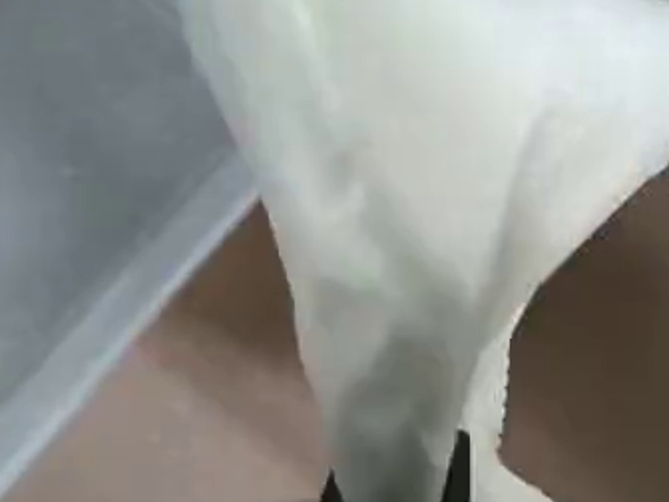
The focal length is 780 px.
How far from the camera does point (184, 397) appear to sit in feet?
1.433

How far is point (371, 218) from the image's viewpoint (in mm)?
136

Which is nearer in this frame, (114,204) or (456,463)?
(456,463)

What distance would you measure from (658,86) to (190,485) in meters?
0.367

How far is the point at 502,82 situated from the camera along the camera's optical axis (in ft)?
0.454

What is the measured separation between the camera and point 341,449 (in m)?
0.138

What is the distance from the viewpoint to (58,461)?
0.426 metres

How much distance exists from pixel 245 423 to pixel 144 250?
0.366ft

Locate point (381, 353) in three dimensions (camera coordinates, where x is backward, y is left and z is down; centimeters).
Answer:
(-13.9, -0.9, 1.8)

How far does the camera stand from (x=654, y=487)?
524 mm

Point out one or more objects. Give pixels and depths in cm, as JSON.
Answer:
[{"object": "tablecloth", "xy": [429, 190], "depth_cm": 13.8}]

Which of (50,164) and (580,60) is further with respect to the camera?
(50,164)

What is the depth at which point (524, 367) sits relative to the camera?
0.485 metres

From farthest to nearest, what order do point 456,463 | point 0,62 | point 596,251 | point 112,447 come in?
point 596,251 → point 112,447 → point 0,62 → point 456,463

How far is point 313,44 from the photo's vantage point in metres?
0.129

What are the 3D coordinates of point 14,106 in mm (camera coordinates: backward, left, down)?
(-398, 154, -71)

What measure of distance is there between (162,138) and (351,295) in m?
0.301

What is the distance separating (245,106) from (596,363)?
0.426 metres
